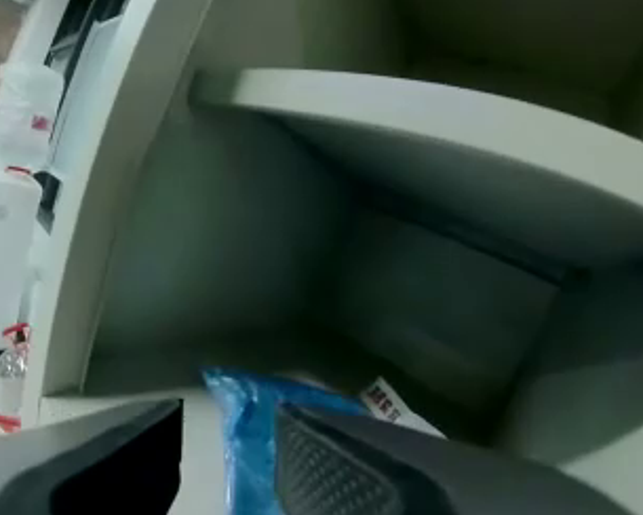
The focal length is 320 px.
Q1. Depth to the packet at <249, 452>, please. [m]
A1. 0.153 meters

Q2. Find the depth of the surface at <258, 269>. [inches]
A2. 12.4 inches

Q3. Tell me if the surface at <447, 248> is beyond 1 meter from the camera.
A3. nope

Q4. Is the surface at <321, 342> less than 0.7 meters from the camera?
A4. yep

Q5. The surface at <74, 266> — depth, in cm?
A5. 12.2 centimeters

